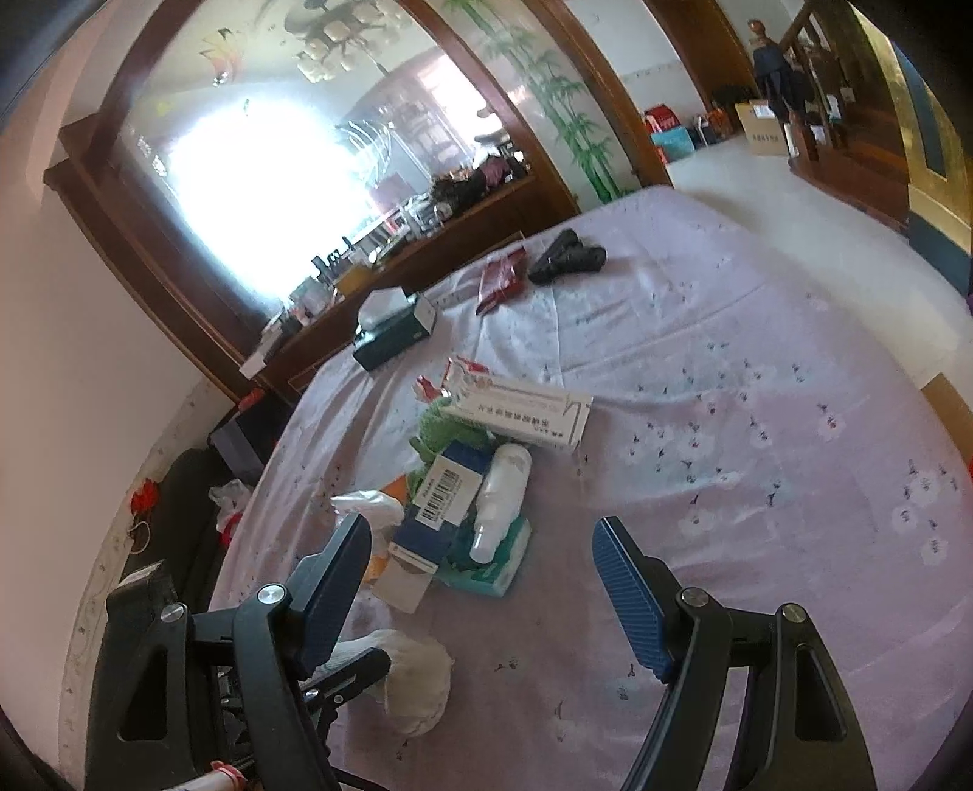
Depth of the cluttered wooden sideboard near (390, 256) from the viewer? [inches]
Approximately 35.7 in.
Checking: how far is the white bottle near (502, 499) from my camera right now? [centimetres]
It's about 23.9 cm away.
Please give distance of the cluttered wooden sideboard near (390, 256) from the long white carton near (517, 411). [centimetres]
~79.6 cm
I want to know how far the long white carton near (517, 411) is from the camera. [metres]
Its depth is about 0.290 m.
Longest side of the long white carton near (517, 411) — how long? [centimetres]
Roughly 11.7 cm.
